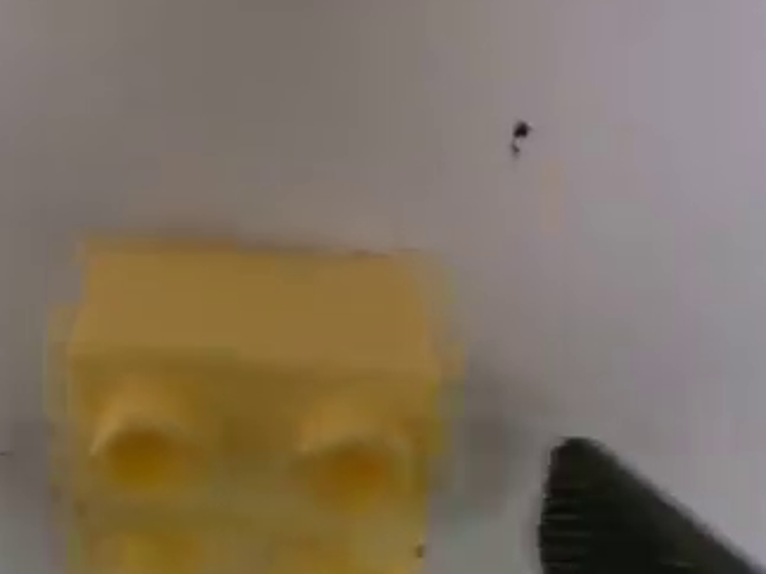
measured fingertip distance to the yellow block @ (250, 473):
0.02 m
